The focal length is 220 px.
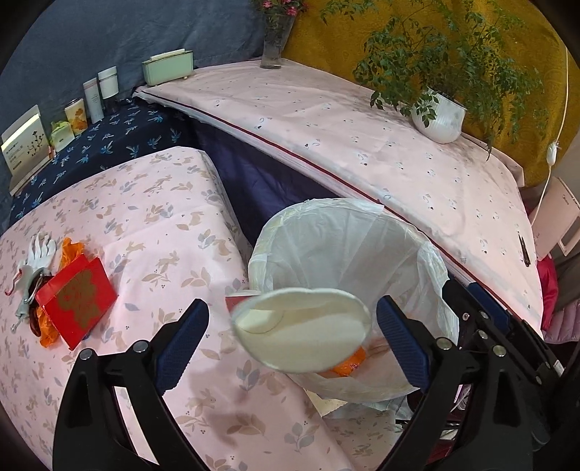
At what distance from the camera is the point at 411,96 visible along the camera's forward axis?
0.448 meters

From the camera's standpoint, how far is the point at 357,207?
297 mm

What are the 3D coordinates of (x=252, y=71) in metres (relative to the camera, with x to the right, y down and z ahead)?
(-0.156, -0.677, 0.729)

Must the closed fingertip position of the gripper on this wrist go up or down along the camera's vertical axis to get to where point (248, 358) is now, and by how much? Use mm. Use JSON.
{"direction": "down", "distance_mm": 77}

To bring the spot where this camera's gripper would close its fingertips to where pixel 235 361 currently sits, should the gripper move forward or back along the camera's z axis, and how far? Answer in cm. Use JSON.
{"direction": "forward", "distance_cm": 4.4}

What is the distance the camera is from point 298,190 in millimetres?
597

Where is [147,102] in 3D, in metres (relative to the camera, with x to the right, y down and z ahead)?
(-0.570, -0.528, 0.633)

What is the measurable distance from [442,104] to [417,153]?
0.194 m

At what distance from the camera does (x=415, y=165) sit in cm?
37.3

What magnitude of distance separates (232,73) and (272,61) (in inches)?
8.89

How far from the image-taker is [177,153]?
367 millimetres

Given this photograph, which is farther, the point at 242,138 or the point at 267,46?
the point at 267,46

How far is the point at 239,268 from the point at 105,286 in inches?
6.27

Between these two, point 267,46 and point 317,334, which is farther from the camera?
point 267,46

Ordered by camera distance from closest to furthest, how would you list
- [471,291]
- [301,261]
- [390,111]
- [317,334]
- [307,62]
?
1. [317,334]
2. [471,291]
3. [301,261]
4. [390,111]
5. [307,62]

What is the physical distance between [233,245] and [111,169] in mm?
320

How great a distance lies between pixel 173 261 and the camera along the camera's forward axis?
229mm

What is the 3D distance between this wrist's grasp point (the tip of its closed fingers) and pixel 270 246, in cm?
11.8

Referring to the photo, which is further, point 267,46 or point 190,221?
point 267,46

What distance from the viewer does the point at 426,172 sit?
1.193 ft

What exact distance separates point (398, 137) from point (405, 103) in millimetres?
134

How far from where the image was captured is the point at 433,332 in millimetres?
213

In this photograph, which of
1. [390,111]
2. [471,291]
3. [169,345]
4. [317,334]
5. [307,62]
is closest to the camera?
[169,345]

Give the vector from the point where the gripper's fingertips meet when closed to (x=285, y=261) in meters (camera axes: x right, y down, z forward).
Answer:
(-0.007, 0.003, 0.187)

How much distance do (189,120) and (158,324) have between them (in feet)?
2.265

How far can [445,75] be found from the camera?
1.297 feet

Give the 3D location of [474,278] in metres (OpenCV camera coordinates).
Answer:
(0.264, 0.062, 0.236)
